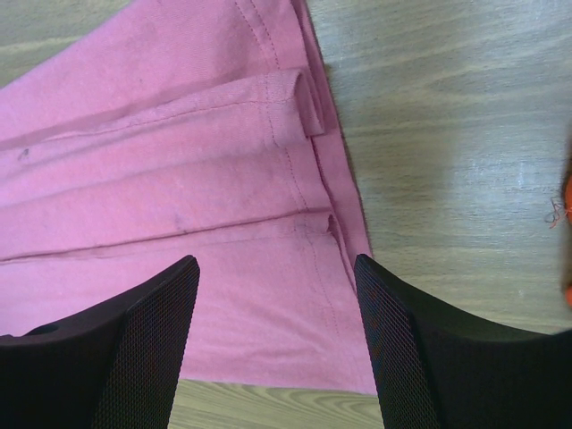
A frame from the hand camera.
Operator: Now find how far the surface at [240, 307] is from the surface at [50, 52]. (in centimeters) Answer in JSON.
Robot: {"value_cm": 19.6}
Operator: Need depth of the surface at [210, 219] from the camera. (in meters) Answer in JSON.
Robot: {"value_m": 0.220}
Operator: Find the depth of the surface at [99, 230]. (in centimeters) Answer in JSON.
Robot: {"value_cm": 25.8}
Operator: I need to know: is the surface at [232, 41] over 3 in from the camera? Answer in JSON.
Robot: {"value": true}
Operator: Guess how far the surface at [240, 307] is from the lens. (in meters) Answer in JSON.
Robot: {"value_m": 0.244}
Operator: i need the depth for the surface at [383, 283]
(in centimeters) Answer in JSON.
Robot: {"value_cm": 10.8}
